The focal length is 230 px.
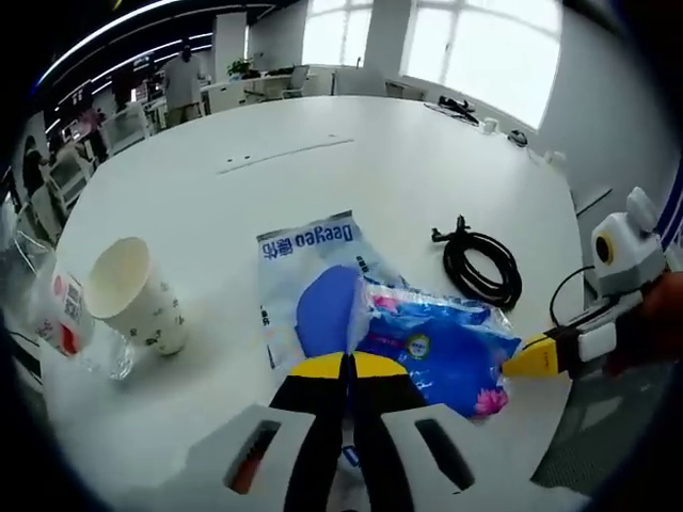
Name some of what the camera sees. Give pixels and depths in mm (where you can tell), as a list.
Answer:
- coiled black cable (481, 267)
- white paper cup (137, 297)
- blue packet (442, 346): 139 mm
- broad white round table (319, 160): 366 mm
- clear plastic bottle (69, 320)

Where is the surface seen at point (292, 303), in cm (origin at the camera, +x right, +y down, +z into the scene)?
(-4.5, 3.9, 17.5)

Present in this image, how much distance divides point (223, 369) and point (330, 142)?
1.443 feet

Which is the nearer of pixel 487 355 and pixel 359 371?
pixel 359 371

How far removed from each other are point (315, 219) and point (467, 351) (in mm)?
208

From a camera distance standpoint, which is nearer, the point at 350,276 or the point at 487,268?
the point at 350,276

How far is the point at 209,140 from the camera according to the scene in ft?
1.399

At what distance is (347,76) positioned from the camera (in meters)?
1.279

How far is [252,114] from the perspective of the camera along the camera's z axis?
0.587 m

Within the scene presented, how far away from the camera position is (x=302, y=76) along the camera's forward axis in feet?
7.524

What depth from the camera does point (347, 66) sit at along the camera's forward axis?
260.3cm

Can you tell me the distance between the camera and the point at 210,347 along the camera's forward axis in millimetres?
145

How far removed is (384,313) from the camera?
0.142 m

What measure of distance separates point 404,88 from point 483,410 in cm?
252.3

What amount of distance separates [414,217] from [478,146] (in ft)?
2.061

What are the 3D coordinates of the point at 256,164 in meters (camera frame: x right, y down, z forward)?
(-0.157, -0.153, 0.342)

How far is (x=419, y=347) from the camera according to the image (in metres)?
0.134

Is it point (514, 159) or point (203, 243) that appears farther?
point (514, 159)
